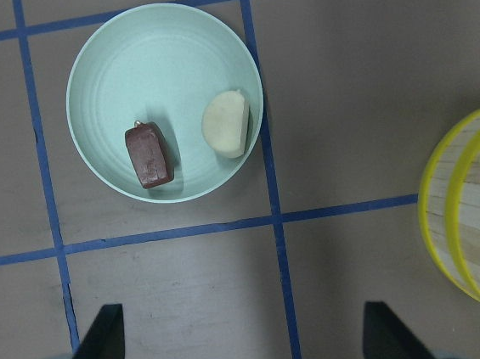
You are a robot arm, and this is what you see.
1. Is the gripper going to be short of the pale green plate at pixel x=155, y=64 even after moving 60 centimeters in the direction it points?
no
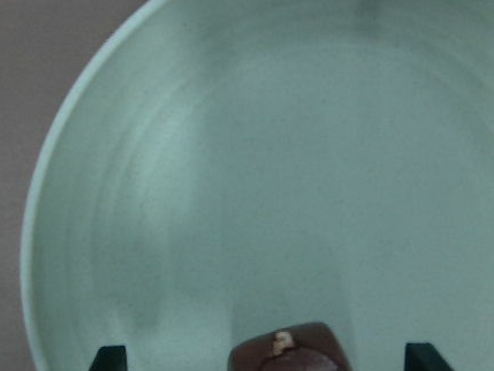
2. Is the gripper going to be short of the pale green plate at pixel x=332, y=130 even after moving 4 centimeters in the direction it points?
no
